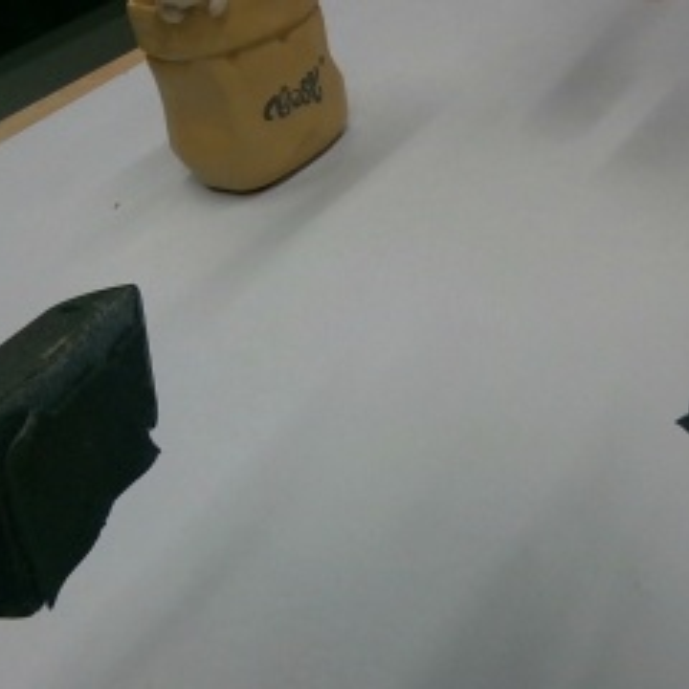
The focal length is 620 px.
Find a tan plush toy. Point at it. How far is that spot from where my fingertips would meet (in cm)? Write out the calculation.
Where the fingertips would meet: pixel (435, 380), depth: about 11.2 cm
Tan plush toy: pixel (245, 73), depth: about 24.3 cm
Forward = object depth - fingertip depth = 24.3 - 11.2 = 13.1 cm
Right of the fingertips: about -6.2 cm
Down from the fingertips: about -11.3 cm
Straight-line distance = sqrt(forward^2 + right^2 + down^2) = sqrt(13.1^2 + (-6.2)^2 + (-11.3)^2) = 18.4 cm
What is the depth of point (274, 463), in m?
0.173
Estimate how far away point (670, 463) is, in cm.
15.1
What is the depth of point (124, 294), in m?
0.092
